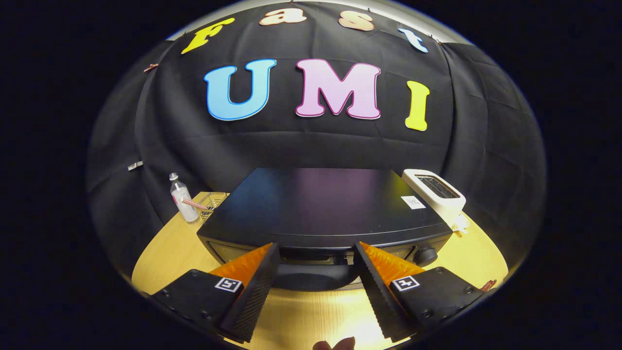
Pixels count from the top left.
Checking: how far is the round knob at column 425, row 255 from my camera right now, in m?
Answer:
0.15 meters
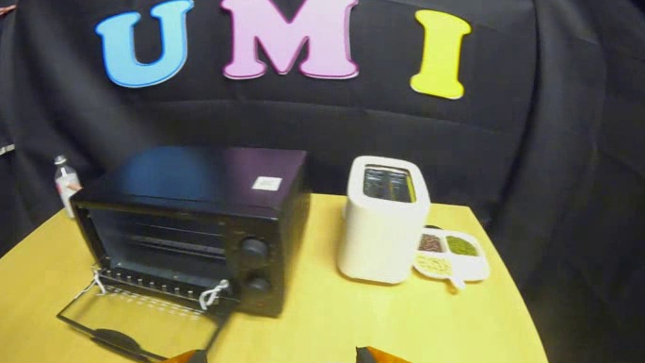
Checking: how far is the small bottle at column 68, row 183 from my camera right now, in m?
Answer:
0.57 meters
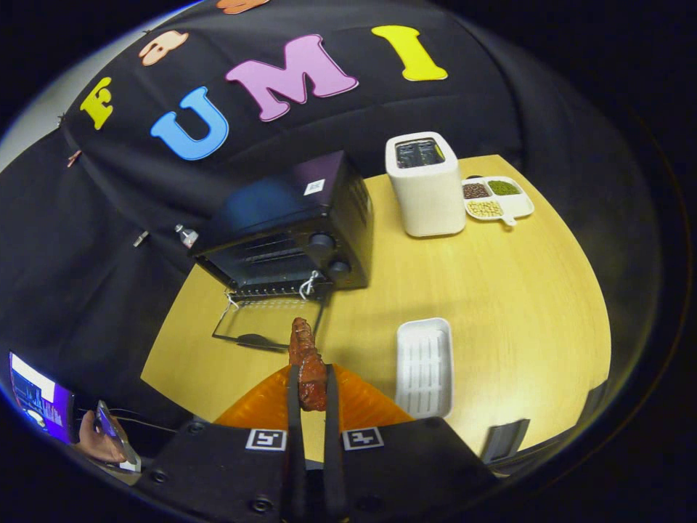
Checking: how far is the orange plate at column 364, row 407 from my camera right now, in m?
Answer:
0.08 meters
